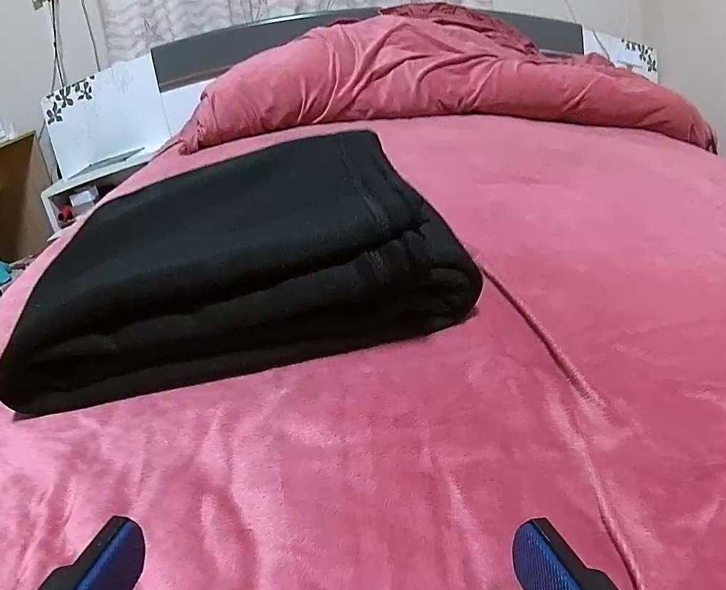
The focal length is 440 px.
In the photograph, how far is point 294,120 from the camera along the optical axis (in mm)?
1068

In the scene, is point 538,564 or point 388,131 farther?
point 388,131

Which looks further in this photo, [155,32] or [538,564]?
[155,32]

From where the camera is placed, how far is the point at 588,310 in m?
0.27

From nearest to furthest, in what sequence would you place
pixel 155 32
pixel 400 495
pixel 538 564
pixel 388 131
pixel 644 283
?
pixel 538 564, pixel 400 495, pixel 644 283, pixel 388 131, pixel 155 32

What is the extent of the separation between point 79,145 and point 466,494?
6.923 feet

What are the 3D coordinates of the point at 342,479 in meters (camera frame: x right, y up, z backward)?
(-0.009, -0.081, -0.184)

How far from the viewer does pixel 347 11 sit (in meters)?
1.58

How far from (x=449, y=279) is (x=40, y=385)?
0.27 meters

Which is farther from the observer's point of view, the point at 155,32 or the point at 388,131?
the point at 155,32

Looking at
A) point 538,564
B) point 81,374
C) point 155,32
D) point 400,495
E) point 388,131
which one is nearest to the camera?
point 538,564

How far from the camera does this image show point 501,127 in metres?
0.89

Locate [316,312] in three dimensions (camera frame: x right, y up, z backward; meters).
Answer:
(-0.026, -0.009, -0.245)

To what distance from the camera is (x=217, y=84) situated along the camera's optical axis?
105.7 cm

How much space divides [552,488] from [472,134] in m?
0.77

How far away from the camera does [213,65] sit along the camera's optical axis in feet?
5.24

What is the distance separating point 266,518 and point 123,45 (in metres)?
2.08

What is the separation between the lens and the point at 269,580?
143mm

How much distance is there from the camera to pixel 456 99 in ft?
3.48

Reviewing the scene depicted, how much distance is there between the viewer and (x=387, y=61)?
107.7 centimetres

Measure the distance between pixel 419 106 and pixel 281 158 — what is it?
32.80 inches

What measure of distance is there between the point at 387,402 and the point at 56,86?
2235mm

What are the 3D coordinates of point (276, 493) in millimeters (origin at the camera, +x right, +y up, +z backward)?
(-38, -87, -180)
